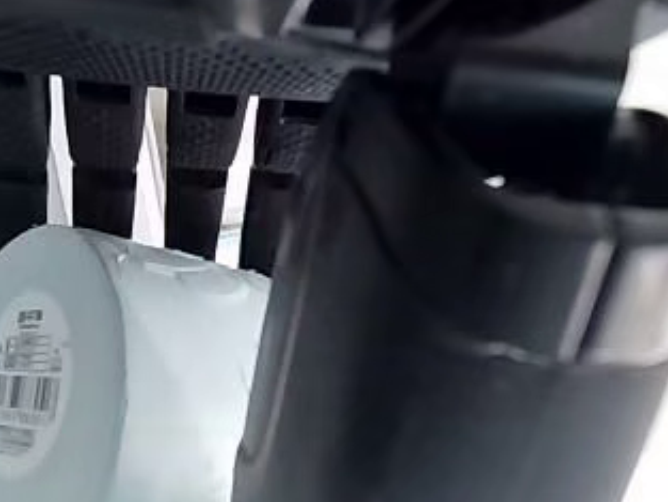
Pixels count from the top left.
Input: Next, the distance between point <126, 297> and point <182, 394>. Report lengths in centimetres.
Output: approx 1.5 centimetres
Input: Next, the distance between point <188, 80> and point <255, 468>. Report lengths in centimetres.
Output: approx 5.5 centimetres
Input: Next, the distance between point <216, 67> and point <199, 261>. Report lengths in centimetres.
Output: approx 3.1 centimetres
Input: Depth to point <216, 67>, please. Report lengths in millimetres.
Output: Point <216, 67> sits about 85 millimetres away.
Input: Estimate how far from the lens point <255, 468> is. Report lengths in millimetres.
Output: Roughly 64 millimetres from the viewpoint.
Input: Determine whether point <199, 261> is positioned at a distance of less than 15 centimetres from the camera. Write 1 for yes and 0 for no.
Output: 1
